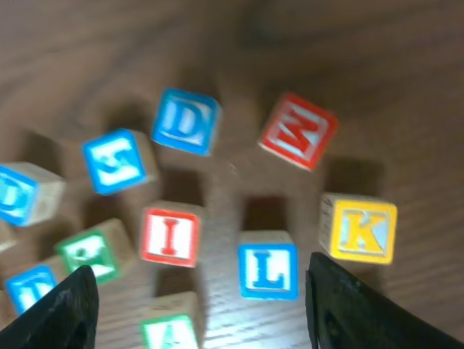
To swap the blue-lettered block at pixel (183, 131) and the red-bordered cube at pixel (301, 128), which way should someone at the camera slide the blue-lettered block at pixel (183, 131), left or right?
Right
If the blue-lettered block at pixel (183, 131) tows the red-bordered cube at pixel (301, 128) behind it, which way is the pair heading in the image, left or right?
Left
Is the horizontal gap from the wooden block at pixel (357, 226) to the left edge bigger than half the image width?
Yes
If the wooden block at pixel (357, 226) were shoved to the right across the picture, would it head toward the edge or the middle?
The edge
